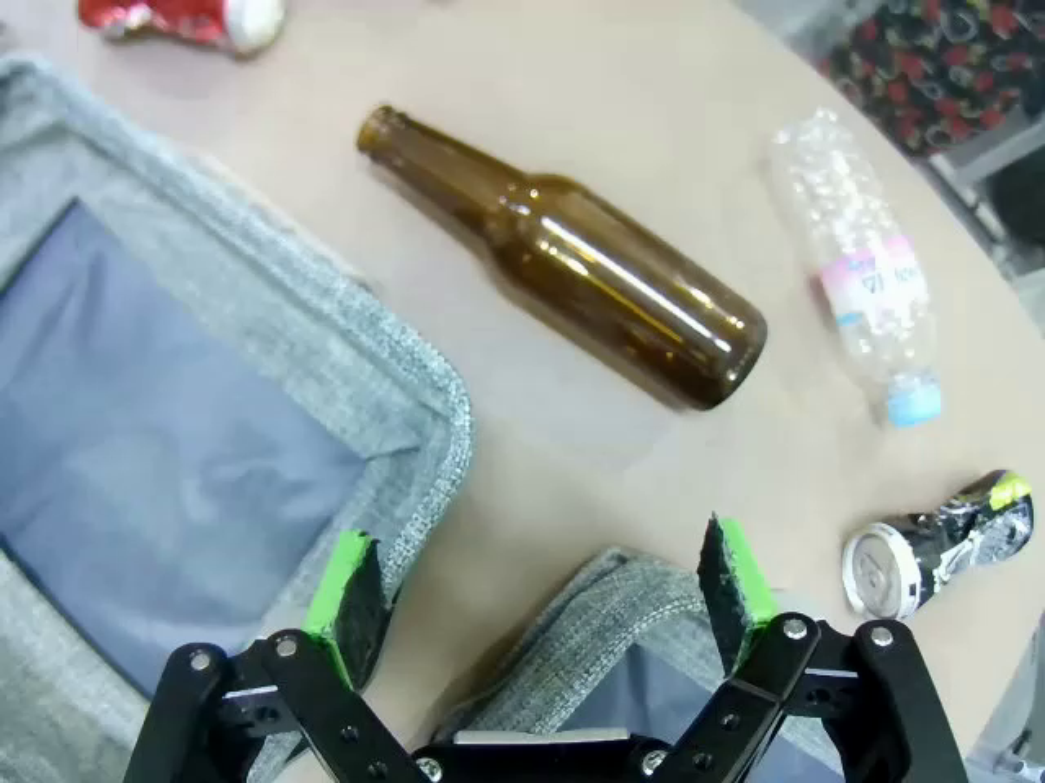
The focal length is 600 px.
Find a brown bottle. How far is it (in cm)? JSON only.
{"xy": [570, 260], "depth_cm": 23.0}
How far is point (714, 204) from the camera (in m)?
0.292
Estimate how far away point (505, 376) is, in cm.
26.7
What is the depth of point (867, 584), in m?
0.270
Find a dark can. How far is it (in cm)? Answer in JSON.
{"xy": [939, 539], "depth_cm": 24.7}
